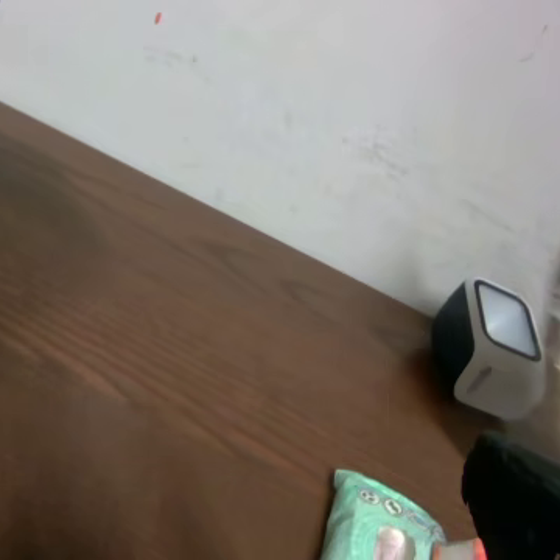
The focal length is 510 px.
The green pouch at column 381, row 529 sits 23.6 cm from the gripper's fingertips.
